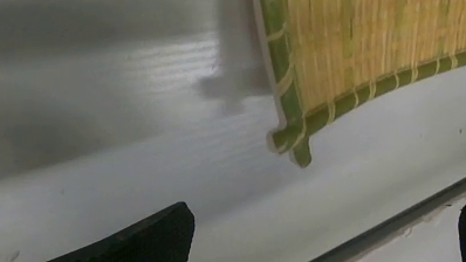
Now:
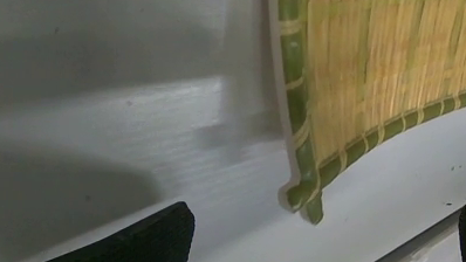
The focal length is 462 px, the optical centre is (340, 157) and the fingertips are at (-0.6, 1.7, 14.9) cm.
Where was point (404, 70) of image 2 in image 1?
[393, 28]
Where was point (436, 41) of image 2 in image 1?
out of view
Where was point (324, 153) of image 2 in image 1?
[311, 103]
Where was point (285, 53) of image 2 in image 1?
[264, 7]
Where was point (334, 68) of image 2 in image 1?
[317, 24]
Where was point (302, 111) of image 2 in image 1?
[285, 62]
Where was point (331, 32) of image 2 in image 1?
out of view
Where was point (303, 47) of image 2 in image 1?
[283, 2]
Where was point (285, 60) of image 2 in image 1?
[264, 13]
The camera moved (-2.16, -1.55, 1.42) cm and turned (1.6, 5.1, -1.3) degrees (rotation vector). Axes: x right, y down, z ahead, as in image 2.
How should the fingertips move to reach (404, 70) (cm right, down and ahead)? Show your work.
Same point in image 1: (393, 28)
Lens distortion: small
With the camera's turn undone = (393, 28) rotated by (-1.6, -5.1, 1.3) degrees = (354, 43)
Parallax in x = 354 - 404 = -50 px
Pixels from centre = 354 - 340 = 14 px
Depth = (focal length * move right - pixels from centre * move ahead) / parallax = (462 * (-2.16) - 14 * 1.42) / (-50) = (-997.92 - 19.88) / (-50) = -1017.8 / (-50) = 20.4 cm
Right of the camera = (x - centre x) * depth / focal length = (404 - 340) * 20.4 / 462 = 2.8 cm
Down from the camera = (y - centre y) * depth / focal length = (70 - 157) * 20.4 / 462 = -3.8 cm
Offset = (right, down, depth) - fingertips = (2.8, -3.8, 20.4) - (-0.6, 1.7, 14.9) = (3.4, -5.5, 5.5) cm
Between the fingers? no
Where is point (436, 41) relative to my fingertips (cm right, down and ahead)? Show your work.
Same point in image 1: out of view, so can't triangulate
Estimated depth ≈ 21.3 cm
Right of the camera = (x - centre x) * depth / focal length = (436 - 340) * 21.3 / 462 = 4.4 cm
Down from the camera = (y - centre y) * depth / focal length = (41 - 157) * 21.3 / 462 = -5.3 cm
Offset = (right, down, depth) - fingertips = (4.4, -5.3, 21.3) - (-0.6, 1.7, 14.9) = (5.0, -7.0, 6.4) cm
Between the fingers? no
